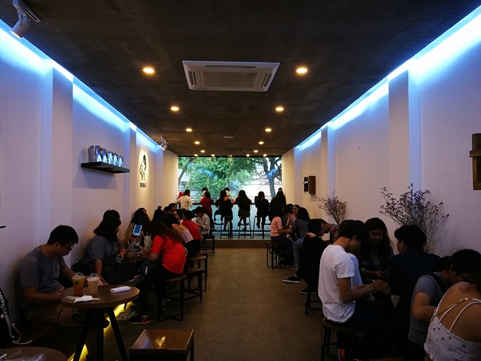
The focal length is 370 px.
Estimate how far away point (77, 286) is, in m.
2.732
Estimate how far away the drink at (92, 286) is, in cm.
293.3
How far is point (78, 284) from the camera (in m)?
2.732
